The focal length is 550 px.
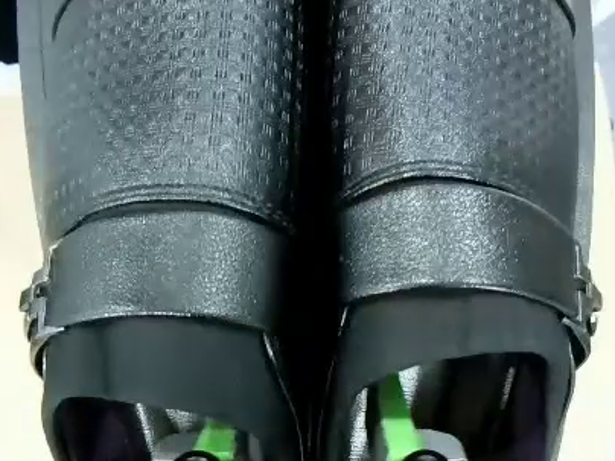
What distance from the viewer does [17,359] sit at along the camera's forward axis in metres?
0.283

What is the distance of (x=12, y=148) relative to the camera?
287mm

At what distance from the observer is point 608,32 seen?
1.165 metres

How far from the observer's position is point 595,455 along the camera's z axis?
0.283m

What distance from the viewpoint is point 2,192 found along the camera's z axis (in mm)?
286

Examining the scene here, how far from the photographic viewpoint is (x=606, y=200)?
286 mm

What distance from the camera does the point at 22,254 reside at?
0.935ft
